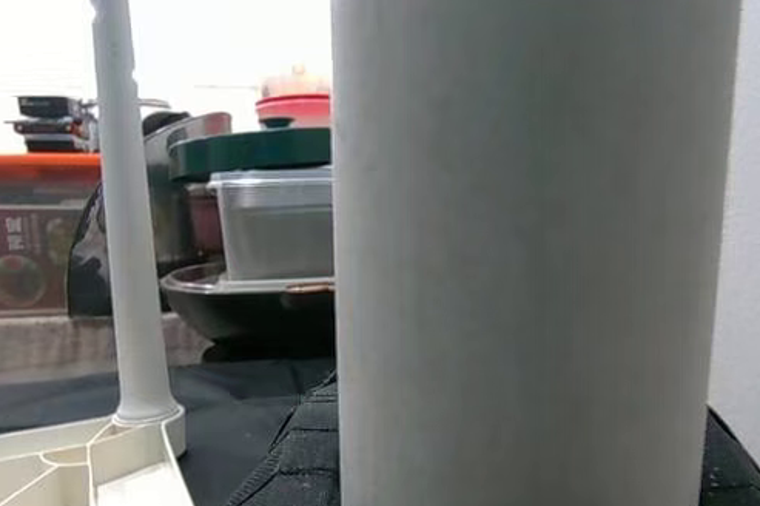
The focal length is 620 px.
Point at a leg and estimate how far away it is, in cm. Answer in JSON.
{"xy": [535, 304], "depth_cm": 5.6}
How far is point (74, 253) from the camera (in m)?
0.999
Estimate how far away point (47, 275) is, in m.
1.004
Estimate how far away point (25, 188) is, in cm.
96.9
